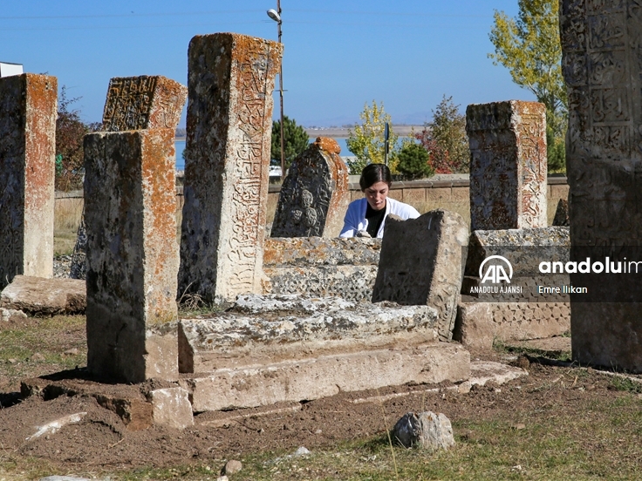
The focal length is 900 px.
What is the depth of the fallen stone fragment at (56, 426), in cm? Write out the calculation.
Edges: (26, 438), (85, 415)
Real size ≈ 33.1 cm
Size in the image = √((85 - 26)² + (438 - 415)²) = 63 px
Distance = focal length · real size / size in the image = 900 · 33.1 / 63 = 472.9 cm
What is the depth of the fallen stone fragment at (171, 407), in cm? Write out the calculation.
Edges: (152, 407), (192, 407)
Real size ≈ 21.5 cm
Size in the image = 192 - 152 = 40 px
Distance = focal length · real size / size in the image = 900 · 21.5 / 40 = 483.8 cm
